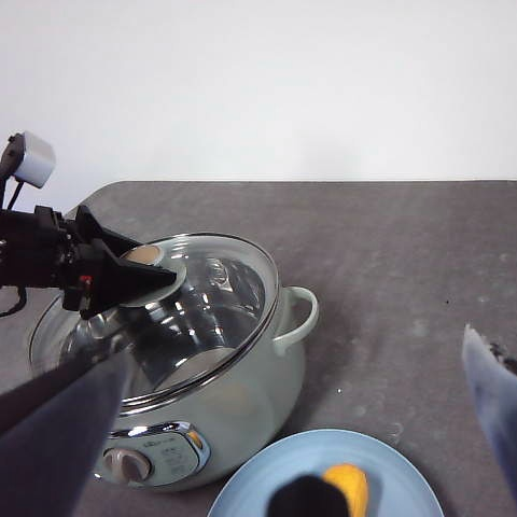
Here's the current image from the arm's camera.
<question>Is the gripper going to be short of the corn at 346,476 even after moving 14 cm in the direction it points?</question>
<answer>yes</answer>
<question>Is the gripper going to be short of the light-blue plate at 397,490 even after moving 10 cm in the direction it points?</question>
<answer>yes</answer>
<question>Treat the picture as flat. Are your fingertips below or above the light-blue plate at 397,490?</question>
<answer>above</answer>
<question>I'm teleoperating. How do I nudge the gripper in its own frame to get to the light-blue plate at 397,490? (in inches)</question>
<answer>right 3.3 in; down 10.4 in; forward 7.9 in</answer>
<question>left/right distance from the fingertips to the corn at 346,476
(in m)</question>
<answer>right 0.038 m</answer>
